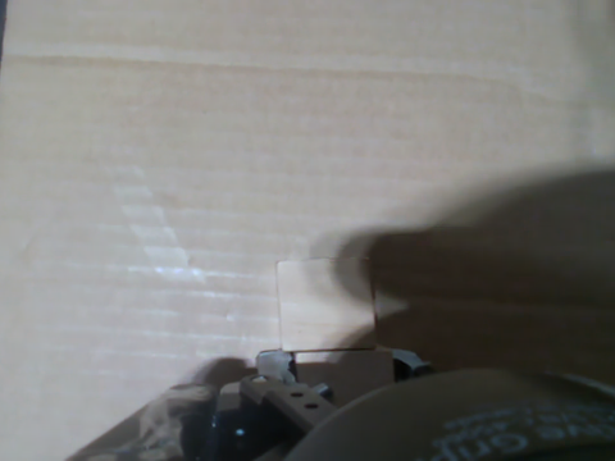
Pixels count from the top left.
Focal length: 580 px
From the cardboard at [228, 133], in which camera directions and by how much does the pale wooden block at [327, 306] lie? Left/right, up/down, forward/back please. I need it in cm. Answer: right 3.6 / down 6.6 / back 2.0
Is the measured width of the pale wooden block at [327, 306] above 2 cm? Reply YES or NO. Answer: YES.
